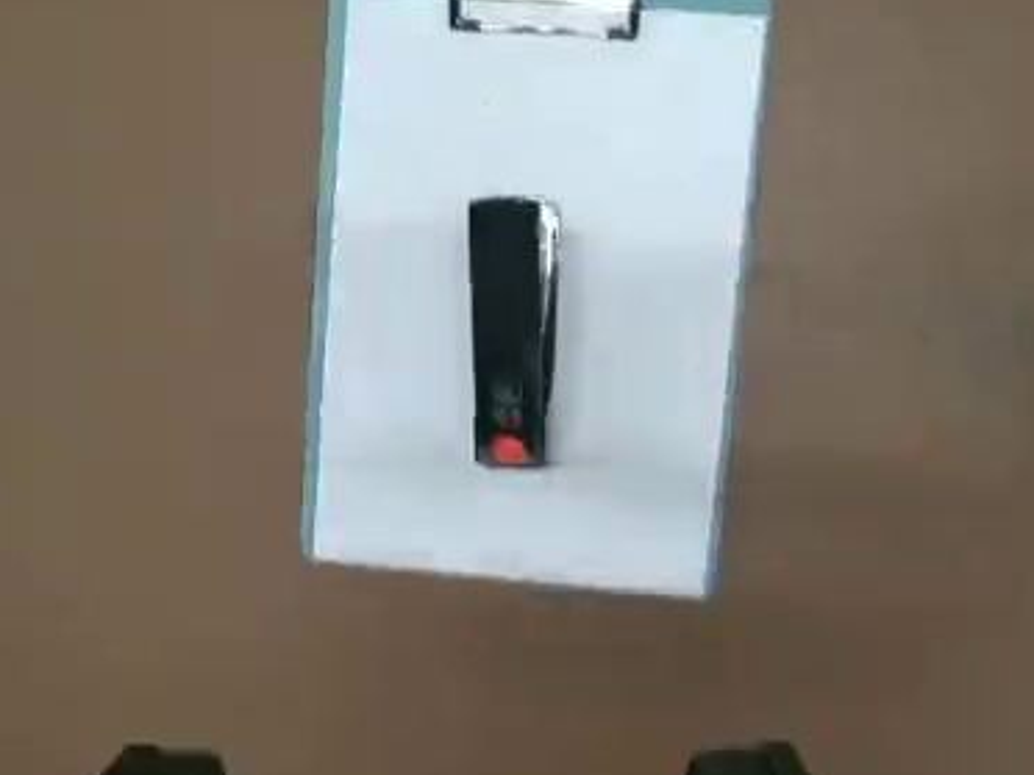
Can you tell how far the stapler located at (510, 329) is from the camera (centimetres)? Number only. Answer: 51.0
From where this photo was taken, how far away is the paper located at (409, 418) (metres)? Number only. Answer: 0.569
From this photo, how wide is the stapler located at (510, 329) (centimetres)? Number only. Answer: 4.0
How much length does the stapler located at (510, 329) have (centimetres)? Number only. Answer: 12.7
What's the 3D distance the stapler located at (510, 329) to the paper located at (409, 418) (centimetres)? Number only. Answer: 9.0
